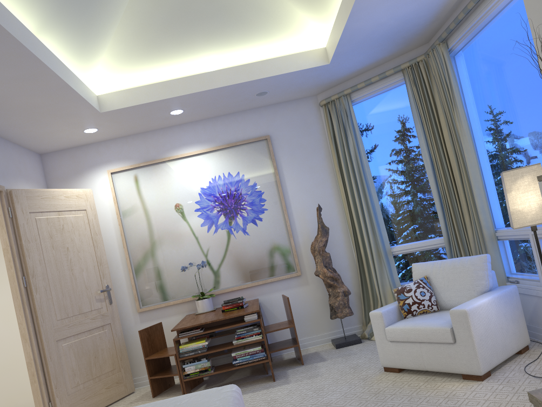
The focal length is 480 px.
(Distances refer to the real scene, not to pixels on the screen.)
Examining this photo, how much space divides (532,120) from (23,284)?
3962 millimetres

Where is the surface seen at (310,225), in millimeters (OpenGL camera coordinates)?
(400, -227, -4880)

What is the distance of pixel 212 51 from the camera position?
4136mm

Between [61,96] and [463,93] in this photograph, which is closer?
[61,96]

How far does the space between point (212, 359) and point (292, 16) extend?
327cm

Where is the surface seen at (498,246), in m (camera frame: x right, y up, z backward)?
(1.77, -0.34, -3.73)

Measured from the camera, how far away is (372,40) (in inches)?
152

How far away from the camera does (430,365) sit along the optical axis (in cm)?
313

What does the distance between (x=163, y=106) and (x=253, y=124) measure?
40.7 inches

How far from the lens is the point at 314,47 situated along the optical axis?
432 centimetres

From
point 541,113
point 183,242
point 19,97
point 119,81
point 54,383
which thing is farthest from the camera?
point 183,242

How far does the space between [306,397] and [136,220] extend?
8.26 ft

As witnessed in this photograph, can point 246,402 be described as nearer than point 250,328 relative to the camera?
Yes

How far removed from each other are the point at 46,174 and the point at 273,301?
263 centimetres

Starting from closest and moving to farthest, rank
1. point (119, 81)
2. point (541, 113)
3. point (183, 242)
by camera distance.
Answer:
point (541, 113), point (119, 81), point (183, 242)

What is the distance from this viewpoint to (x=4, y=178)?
3985 mm

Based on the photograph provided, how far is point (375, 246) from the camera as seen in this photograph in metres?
4.63

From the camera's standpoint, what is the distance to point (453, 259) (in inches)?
137

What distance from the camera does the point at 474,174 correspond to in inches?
149

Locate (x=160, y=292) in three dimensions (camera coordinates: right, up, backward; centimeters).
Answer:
(-111, -89, -476)

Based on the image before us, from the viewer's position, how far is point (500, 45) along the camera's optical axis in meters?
3.32

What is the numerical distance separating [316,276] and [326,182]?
0.96 metres

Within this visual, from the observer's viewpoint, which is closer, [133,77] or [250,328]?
[250,328]
